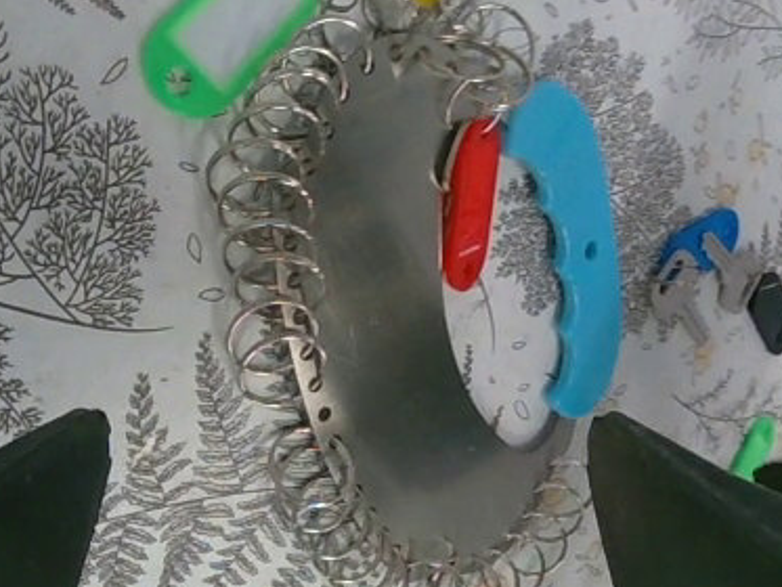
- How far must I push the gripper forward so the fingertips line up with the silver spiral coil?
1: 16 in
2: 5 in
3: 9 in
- 2: 5 in
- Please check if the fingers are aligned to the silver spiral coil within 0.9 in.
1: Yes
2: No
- 2: No
